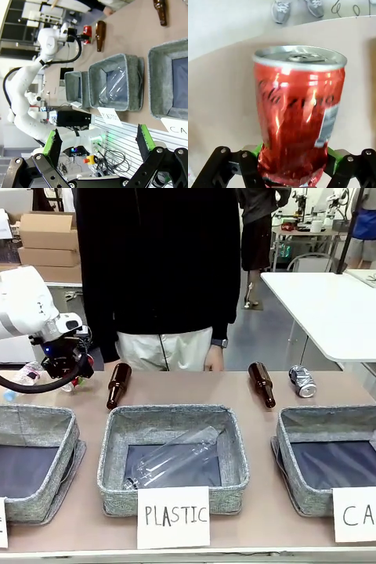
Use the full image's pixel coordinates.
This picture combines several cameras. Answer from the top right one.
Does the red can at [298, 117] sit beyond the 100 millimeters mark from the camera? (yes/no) no
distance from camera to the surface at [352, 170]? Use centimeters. 8.4 centimeters
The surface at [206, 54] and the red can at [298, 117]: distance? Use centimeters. 10.2 centimeters
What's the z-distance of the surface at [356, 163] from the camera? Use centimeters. 9.6 centimeters
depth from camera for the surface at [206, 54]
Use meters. 0.126 meters
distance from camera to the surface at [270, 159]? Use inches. 3.8 inches
